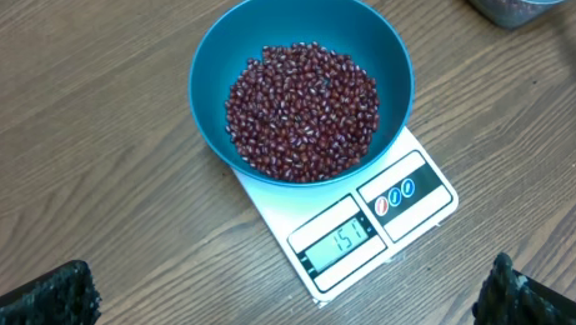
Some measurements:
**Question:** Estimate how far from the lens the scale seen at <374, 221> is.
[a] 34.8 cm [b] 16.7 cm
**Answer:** [a] 34.8 cm

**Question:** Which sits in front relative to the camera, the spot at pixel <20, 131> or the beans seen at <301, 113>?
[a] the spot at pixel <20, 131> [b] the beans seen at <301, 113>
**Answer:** [b] the beans seen at <301, 113>

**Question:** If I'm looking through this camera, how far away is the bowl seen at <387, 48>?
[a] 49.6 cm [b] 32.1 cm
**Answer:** [b] 32.1 cm

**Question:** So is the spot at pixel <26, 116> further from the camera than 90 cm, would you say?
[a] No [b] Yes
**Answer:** [a] No

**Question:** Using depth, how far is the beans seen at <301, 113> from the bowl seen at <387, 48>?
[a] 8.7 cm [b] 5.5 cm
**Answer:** [a] 8.7 cm

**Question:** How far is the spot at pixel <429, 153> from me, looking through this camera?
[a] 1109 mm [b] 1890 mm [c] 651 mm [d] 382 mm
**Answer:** [d] 382 mm

